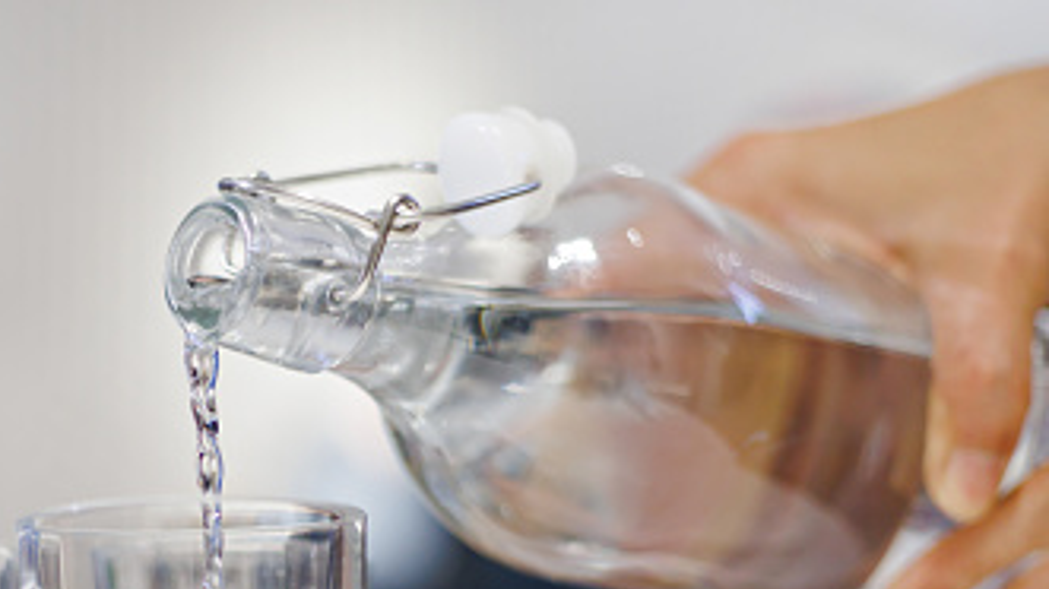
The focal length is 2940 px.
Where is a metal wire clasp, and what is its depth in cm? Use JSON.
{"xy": [378, 220], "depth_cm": 66.3}
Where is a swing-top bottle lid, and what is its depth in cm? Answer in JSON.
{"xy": [505, 166], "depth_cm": 67.3}
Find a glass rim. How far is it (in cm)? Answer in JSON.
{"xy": [191, 517], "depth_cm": 60.6}
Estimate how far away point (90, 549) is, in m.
0.61
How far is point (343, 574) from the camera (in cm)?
61.5
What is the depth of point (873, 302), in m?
0.80
